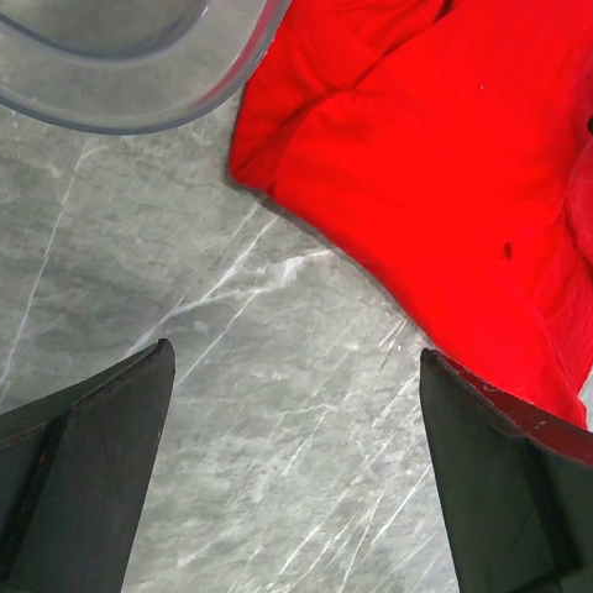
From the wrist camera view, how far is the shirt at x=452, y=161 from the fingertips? Something like 20.3cm.
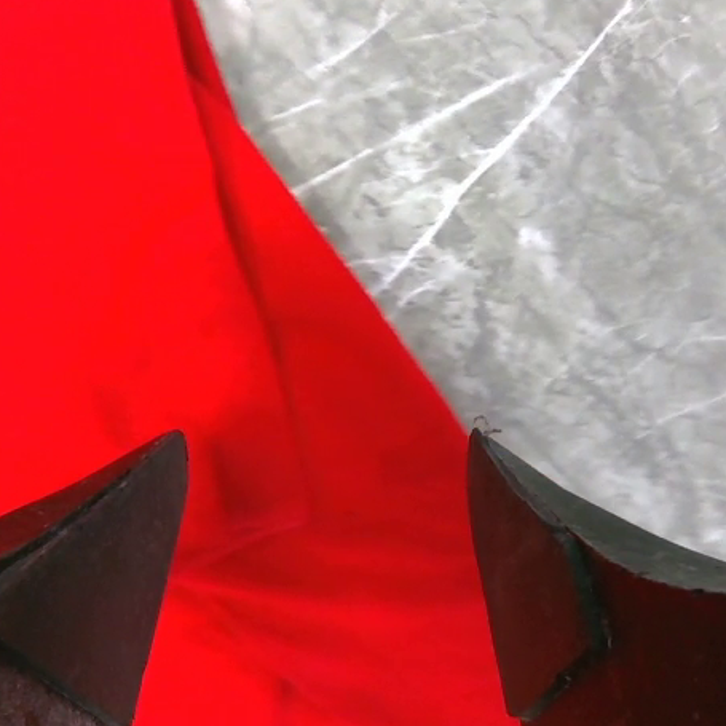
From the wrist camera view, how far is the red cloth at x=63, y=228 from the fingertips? Something like 8.2cm.
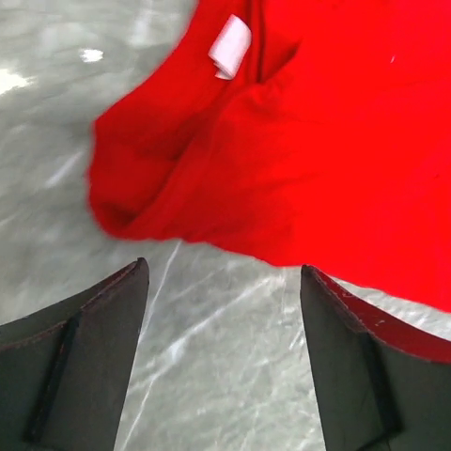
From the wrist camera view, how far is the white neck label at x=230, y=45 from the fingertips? Something like 12.1cm.
